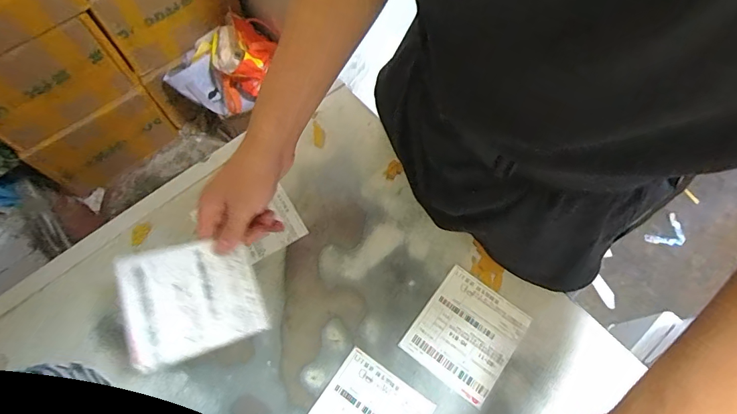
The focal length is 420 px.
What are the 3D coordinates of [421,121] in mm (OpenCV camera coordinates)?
(50, -81, 398)

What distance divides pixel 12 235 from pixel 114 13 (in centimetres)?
75.7

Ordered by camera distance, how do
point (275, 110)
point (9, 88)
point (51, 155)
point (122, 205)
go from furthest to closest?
point (122, 205) → point (51, 155) → point (9, 88) → point (275, 110)

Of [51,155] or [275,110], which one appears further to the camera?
[51,155]

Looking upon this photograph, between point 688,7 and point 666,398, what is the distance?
23.7 centimetres

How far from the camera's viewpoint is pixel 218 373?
1.436 feet

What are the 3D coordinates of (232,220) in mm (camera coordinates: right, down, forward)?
(-129, 12, 399)

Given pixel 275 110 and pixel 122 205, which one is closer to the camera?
pixel 275 110

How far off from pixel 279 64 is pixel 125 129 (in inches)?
44.64

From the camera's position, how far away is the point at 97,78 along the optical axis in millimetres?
1131

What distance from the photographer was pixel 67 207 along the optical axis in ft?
4.32

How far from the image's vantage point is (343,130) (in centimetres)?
56.5

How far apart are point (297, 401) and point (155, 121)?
119.1 centimetres

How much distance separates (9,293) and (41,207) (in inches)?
41.94

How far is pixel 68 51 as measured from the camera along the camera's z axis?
41.05 inches

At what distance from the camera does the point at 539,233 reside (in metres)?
0.39

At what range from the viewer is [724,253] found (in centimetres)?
126.5

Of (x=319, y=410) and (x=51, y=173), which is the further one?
(x=51, y=173)

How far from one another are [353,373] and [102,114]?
3.769ft

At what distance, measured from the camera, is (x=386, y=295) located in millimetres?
472

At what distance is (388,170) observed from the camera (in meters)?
0.54

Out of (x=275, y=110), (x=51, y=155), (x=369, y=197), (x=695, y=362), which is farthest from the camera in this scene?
(x=51, y=155)

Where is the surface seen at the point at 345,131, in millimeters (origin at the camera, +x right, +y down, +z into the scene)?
(-31, -101, 565)
